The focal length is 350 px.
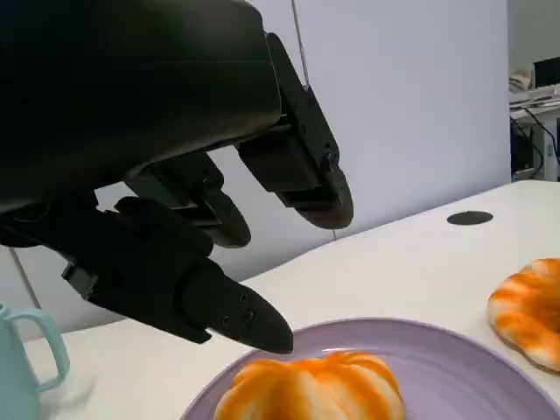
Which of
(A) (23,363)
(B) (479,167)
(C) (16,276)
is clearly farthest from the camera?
(B) (479,167)

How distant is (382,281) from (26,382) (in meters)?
0.332

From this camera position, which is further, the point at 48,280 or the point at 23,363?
the point at 48,280

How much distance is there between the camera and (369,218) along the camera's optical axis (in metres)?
0.533

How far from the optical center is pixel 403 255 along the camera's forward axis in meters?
0.425

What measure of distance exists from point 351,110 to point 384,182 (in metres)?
0.122

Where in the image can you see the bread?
(307, 391)

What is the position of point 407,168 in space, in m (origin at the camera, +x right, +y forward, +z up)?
(0.192, 0.539, 0.067)

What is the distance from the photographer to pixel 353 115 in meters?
0.490

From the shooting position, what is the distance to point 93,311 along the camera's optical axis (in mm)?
453

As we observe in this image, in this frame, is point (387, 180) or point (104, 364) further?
point (387, 180)

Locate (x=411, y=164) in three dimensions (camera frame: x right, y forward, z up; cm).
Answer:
(19.9, 54.1, 7.3)

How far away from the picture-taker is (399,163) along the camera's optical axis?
0.532 metres

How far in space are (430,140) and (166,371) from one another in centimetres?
48.8

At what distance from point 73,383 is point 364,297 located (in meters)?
0.287

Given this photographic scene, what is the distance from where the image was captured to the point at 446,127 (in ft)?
1.816

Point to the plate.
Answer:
(455, 367)

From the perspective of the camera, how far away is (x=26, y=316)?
0.885ft

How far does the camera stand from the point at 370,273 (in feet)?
1.308
